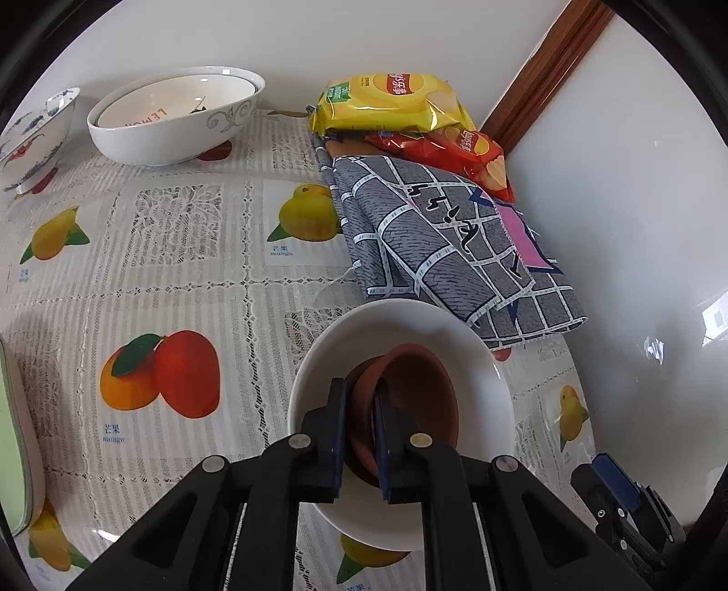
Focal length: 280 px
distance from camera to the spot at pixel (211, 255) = 18cm
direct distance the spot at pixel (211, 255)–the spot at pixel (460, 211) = 22cm
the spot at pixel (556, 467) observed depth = 20cm
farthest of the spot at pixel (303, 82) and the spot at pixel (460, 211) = The spot at pixel (303, 82)
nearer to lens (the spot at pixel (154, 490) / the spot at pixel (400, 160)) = The spot at pixel (154, 490)
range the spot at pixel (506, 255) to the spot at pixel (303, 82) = 36cm
